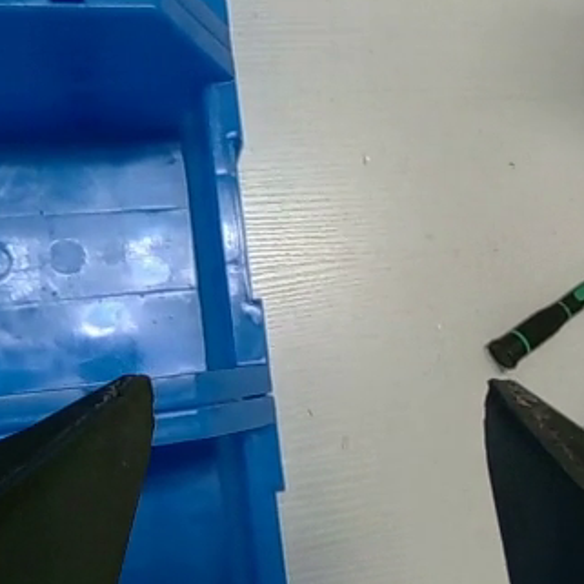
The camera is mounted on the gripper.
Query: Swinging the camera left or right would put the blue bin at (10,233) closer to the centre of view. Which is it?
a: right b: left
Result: b
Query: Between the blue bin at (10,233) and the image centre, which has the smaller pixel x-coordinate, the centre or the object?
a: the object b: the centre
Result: a
